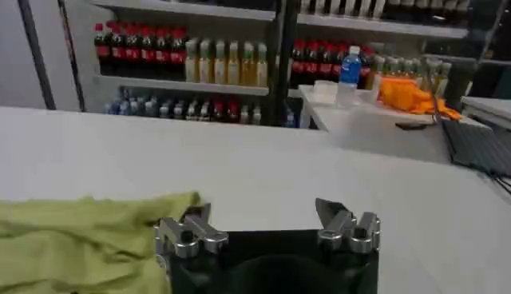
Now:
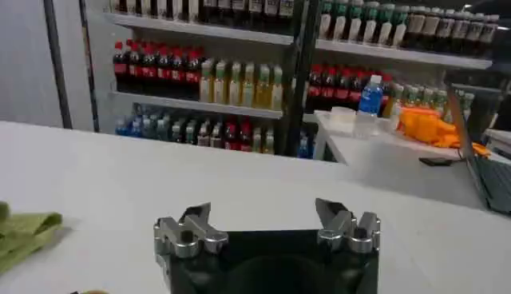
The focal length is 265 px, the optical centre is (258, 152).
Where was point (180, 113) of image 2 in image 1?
[167, 95]
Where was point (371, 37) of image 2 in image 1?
[352, 10]
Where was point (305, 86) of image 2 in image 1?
[289, 62]
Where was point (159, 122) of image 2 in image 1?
[146, 104]
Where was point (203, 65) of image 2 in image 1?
[187, 44]
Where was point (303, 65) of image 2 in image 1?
[286, 40]
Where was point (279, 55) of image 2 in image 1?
[262, 31]
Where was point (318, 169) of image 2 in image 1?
[302, 137]
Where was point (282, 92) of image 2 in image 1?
[267, 69]
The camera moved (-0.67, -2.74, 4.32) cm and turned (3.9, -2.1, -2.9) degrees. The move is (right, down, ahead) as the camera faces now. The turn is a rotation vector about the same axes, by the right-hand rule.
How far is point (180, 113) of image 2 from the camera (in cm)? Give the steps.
Same point in image 1: (167, 95)
Lens distortion: small
Without the rotation = (167, 95) rotated by (-3.9, 2.1, 2.9) degrees = (181, 110)
Parallax in y = 110 - 113 = -3 px, too small to triangulate
Depth by eye ≈ 157.1 cm
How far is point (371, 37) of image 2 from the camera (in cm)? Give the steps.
Same point in image 1: (352, 10)
Lens distortion: small
Without the rotation = (352, 10) rotated by (-3.9, 2.1, 2.9) degrees = (366, 36)
Parallax in x = 366 - 371 = -5 px, too small to triangulate
Depth by eye ≈ 127.3 cm
